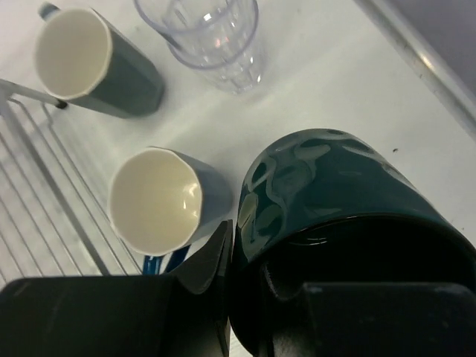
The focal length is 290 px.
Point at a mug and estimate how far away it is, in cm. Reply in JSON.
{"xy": [88, 66], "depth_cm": 26.2}
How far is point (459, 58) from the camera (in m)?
0.28
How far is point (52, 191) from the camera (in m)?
0.38
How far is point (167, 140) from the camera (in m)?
0.34
